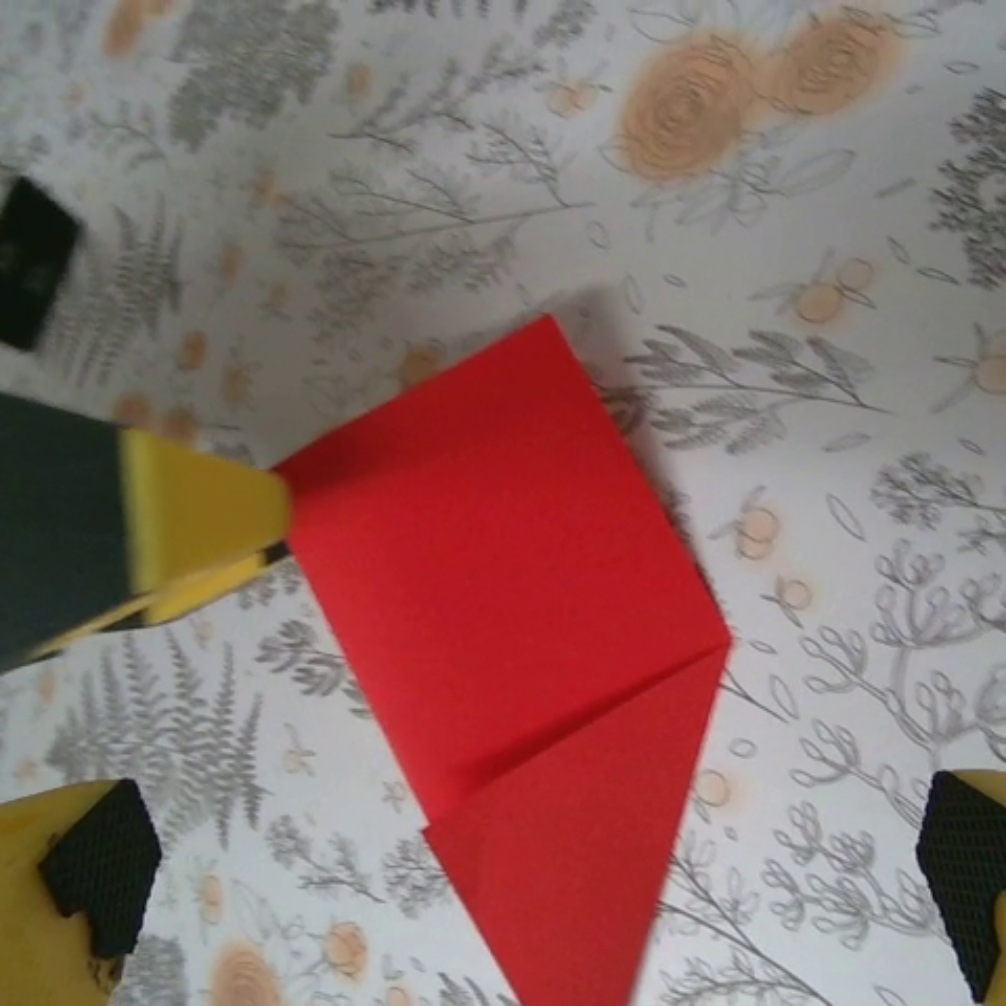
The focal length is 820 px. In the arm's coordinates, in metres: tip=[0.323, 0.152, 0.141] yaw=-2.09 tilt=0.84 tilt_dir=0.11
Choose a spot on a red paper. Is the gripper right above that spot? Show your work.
Red paper: at (527, 619)
Going straight down, the gripper lands at: (827, 736)
Error right in the picture: about -0.071 m
Error up in the picture: about 0.031 m
Picture right, in the arm's axes = (cos(yaw), sin(yaw)) = (cos(-2.09), sin(-2.09)) = (-0.496, -0.868)
Picture up, in the arm's axes = (-sin(yaw), cos(yaw)) = (0.868, -0.496)
Move = error right * picture right + error up * picture up = -0.071 * (-0.496, -0.868) + 0.031 * (0.868, -0.496) = (0.062, 0.046) m
New position = tip + move = (0.323, 0.152) + (0.062, 0.046) = (0.385, 0.198) m
Length of the move = sqrt(0.062^2 + 0.046^2) = 0.077 m
Lined up (within 0.02 m)? 0.077 >= 0.02, so no
